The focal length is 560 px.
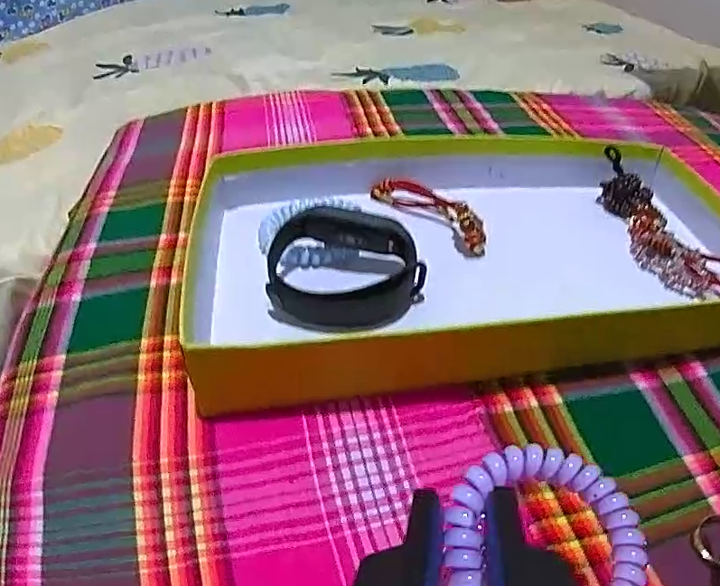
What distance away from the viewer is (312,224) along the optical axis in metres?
0.246

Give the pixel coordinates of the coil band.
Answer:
(564, 509)

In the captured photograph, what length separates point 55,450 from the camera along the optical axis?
0.179 meters

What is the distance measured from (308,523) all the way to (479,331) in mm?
84

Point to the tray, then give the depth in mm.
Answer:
(496, 355), 193 mm

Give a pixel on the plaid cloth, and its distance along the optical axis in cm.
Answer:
(252, 509), 16.5 cm

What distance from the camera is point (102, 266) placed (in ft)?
0.862

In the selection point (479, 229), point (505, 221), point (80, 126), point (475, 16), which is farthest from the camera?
point (475, 16)

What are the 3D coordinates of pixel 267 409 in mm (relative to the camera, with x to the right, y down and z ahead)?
(-34, 41, 195)

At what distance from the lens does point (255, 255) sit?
267 millimetres

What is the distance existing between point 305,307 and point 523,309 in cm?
9.4

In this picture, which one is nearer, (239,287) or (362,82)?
(239,287)

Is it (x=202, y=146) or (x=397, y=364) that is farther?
(x=202, y=146)

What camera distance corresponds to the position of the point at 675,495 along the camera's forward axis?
0.163 metres

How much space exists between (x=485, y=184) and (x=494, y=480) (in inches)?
8.80

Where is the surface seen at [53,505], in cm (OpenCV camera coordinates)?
(-11.0, 6.8, 16.2)

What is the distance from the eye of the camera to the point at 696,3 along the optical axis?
1099 mm

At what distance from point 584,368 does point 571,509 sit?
0.067 m

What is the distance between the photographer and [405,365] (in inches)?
7.46

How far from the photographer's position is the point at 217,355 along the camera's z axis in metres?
0.175
